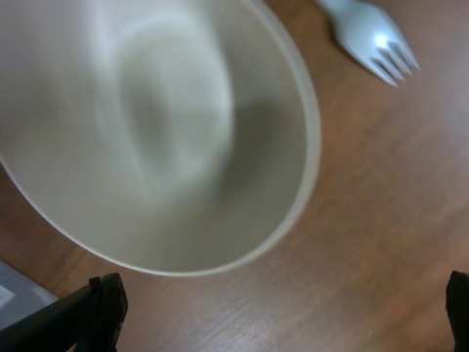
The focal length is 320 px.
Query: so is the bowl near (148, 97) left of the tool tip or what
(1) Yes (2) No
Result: 1
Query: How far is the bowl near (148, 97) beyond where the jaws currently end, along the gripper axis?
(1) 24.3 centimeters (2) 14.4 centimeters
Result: 2
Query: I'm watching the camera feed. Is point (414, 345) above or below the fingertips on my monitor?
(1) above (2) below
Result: 2
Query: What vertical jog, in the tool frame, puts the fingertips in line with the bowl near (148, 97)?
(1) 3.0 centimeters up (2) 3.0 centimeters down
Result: 1
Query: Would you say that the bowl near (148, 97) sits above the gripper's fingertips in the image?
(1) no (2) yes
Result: 2
